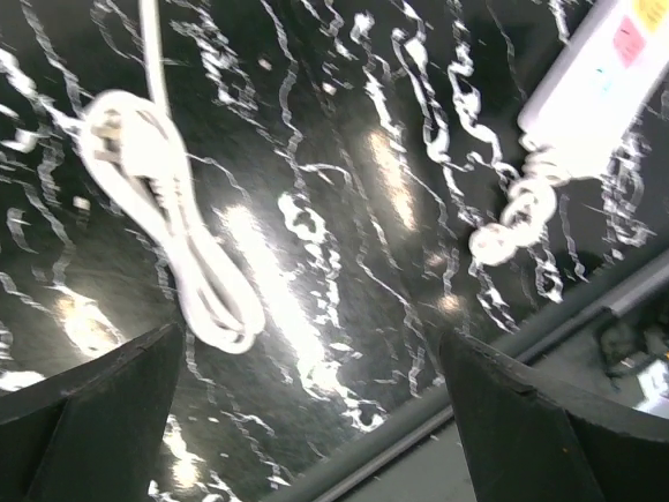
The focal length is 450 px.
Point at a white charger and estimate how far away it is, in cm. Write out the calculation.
Location: (578, 114)
Edges: (531, 99), (613, 151)
Span in pixels = sqrt((613 - 531)**2 + (151 - 99)**2) = 97 px
Actual span ~ 8.6 cm
Depth = focal length * actual span / span in pixels = 450 * 8.6 / 97 = 39.9 cm
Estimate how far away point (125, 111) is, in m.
0.267
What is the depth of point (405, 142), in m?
0.354
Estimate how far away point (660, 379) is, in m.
0.478
